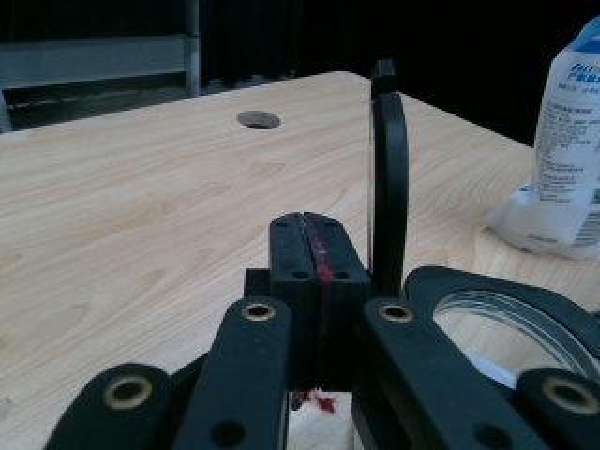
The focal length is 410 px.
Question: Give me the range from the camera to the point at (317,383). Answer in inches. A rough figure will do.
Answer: 3 in.

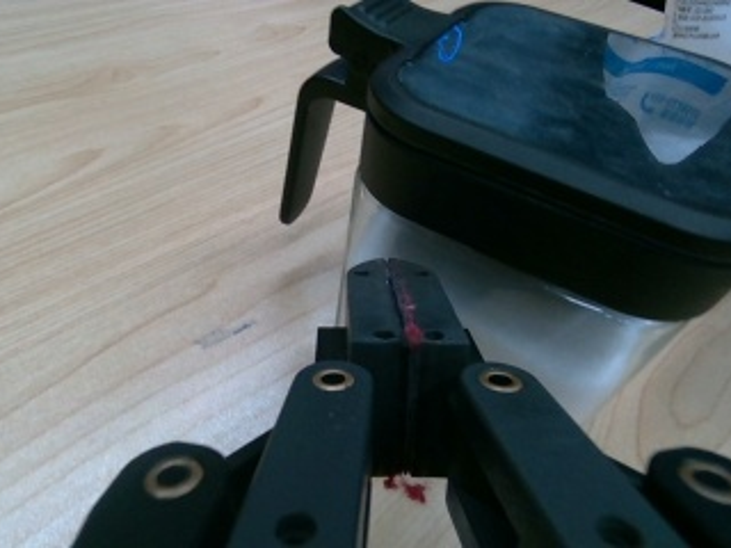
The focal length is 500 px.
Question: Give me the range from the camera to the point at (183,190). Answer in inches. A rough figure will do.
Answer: 8 in.

